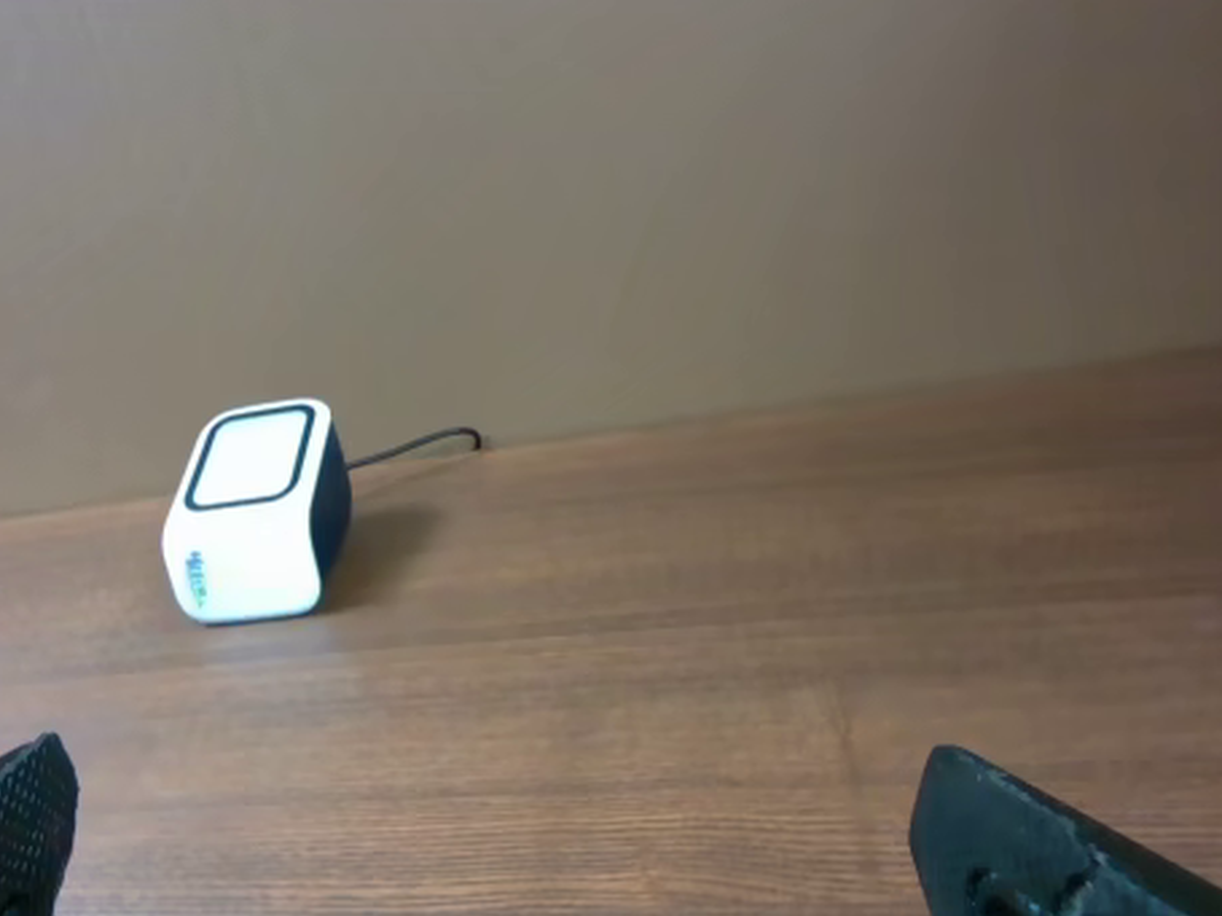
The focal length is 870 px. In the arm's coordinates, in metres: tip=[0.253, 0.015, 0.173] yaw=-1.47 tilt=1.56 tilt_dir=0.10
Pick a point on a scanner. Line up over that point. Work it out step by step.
Scanner: pixel (256, 511)
Where the gripper would land: below the image
Gap right in the image ≈ -0.162 m
Gap up in the image ≈ 0.356 m
Image right, in the arm's axes = (cos(yaw), sin(yaw)) = (cos(-1.47), sin(-1.47)) = (0.101, -0.995)
Image up, in the arm's axes = (-sin(yaw), cos(yaw)) = (0.995, 0.101)
Move = gap right × image right + gap up × image up = -0.162 × (0.101, -0.995) + 0.356 × (0.995, 0.101) = (0.338, 0.197) m
New position = tip + move = (0.253, 0.015) + (0.338, 0.197) = (0.591, 0.212) m
Length of the move = √(0.338² + 0.197²) = 0.391 m
Lined up before the move (within 0.02 m)? 0.391 ≥ 0.02, so no
